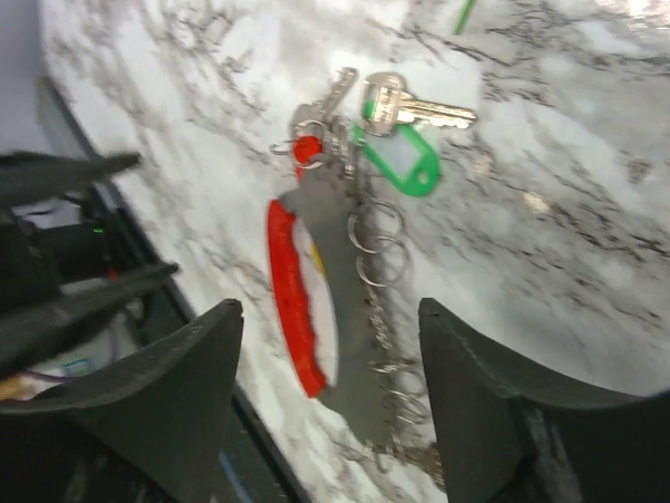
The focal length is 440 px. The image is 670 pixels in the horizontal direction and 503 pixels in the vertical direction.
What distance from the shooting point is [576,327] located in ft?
0.471

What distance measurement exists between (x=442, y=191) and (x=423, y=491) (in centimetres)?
14.8

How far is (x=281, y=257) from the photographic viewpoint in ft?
0.812

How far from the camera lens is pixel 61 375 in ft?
2.260

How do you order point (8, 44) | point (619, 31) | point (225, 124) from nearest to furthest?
point (619, 31) → point (225, 124) → point (8, 44)

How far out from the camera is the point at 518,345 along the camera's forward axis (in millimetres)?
160

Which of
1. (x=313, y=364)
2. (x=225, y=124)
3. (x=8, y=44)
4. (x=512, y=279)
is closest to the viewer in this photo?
(x=512, y=279)

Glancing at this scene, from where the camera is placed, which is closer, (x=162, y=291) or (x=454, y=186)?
(x=454, y=186)

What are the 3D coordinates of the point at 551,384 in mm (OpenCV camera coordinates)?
(37, 23, 73)

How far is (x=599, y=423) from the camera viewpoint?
44 mm

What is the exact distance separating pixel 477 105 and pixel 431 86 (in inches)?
0.83

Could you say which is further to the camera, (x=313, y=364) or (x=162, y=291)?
(x=162, y=291)

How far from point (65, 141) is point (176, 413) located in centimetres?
58.0

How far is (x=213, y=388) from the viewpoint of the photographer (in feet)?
0.381

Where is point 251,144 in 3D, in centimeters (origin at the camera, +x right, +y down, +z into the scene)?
(-4.9, -6.3, 26.0)

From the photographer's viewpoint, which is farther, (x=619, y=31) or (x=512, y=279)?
(x=512, y=279)

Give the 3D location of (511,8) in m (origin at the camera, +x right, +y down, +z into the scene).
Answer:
(0.057, -0.078, 0.138)

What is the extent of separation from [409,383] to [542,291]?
0.269ft

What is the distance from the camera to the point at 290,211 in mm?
237

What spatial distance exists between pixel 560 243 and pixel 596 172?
25 millimetres

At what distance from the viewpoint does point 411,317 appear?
0.196 meters

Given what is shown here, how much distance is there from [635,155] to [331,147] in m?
0.127

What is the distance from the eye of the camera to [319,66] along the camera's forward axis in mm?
206
